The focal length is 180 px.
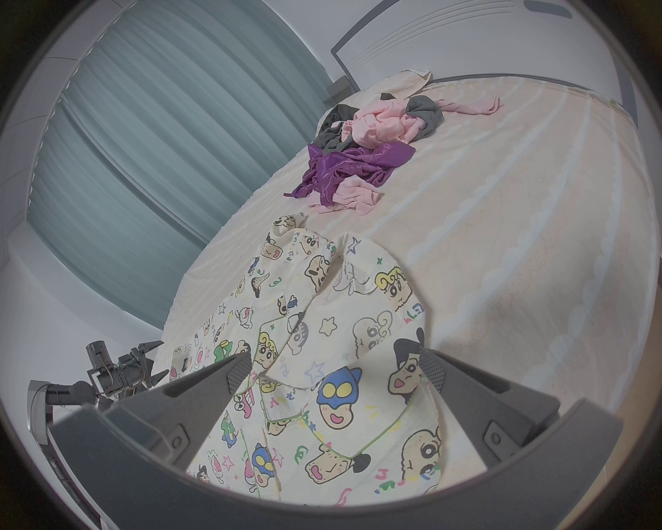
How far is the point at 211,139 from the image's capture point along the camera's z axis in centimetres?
100.7

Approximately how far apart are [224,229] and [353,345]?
1115 millimetres

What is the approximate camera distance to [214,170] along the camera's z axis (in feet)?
3.748

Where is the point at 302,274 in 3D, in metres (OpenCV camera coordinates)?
(-0.037, 0.012, 0.238)

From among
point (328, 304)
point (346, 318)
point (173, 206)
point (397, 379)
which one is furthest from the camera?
point (173, 206)

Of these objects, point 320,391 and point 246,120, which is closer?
point 320,391

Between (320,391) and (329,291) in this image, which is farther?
(329,291)

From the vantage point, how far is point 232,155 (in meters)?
1.137

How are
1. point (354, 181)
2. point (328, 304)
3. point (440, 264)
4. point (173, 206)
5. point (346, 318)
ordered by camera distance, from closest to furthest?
point (440, 264) < point (346, 318) < point (328, 304) < point (354, 181) < point (173, 206)

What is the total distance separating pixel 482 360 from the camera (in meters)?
0.095

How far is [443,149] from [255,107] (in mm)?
1434

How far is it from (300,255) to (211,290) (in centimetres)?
42.4

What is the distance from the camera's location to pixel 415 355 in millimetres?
113

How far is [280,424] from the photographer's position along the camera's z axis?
14.1 centimetres

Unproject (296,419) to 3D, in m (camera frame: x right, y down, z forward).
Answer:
(-0.034, 0.149, 0.139)

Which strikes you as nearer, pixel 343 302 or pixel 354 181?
pixel 343 302

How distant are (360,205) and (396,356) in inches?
8.64

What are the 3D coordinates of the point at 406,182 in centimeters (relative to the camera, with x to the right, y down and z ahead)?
(12.1, -13.2, 25.6)

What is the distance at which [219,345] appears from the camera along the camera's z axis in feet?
0.964

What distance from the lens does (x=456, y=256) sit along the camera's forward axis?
0.494 feet

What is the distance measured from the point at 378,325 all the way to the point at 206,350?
1.245 feet

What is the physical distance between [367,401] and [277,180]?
947mm

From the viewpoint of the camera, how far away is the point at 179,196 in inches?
44.54
